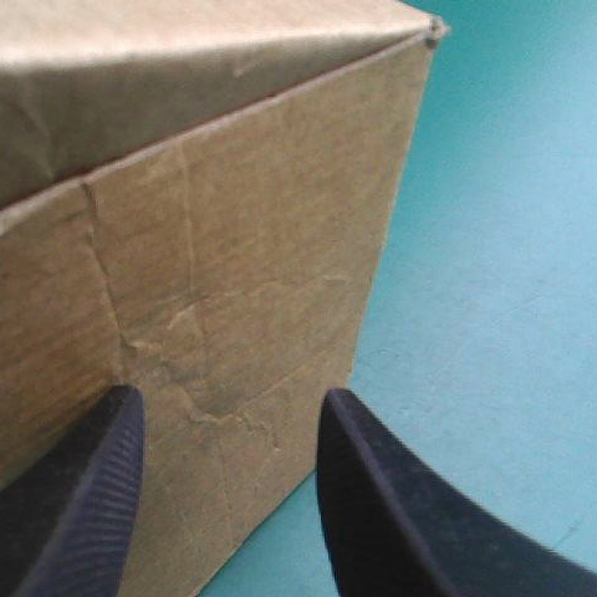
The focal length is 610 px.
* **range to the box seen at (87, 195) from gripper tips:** 2.3 inches
